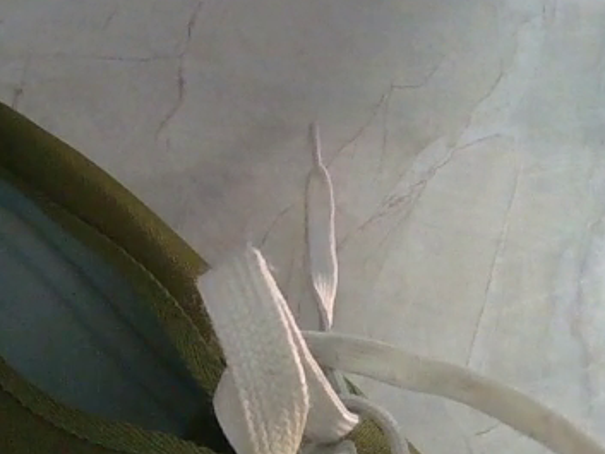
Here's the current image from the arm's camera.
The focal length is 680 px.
Report the depth value at point (280, 353).
a. 0.168 meters
b. 0.084 meters
b.
Determine the distance from point (182, 285) to point (9, 319).
a. 0.029 meters
b. 0.057 meters
c. 0.014 meters
d. 0.114 meters
b.
dist point (568, 293) to point (552, 221)?
a. 0.059 meters
b. 0.017 meters
c. 0.032 meters
d. 0.110 meters
c.
How far does point (280, 353) sit from point (81, 221)?
a. 0.055 meters
b. 0.033 meters
c. 0.153 meters
d. 0.092 meters
d.
How far does point (182, 285) lie from the point of view of this shot?
a. 0.157 meters
b. 0.300 meters
a.
